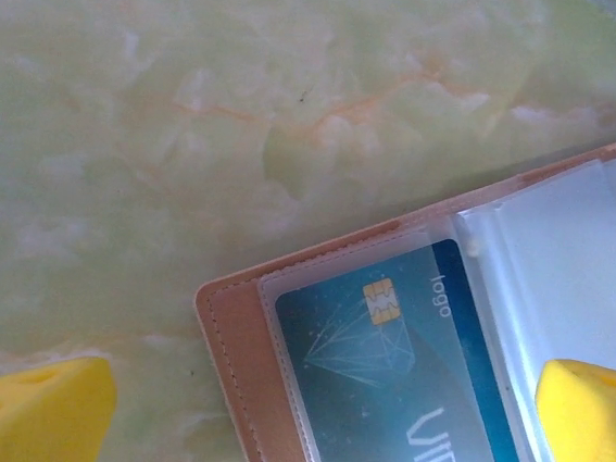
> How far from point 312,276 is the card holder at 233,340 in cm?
~2.7 centimetres
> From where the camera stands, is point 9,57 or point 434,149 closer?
point 9,57
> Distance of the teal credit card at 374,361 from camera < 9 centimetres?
no
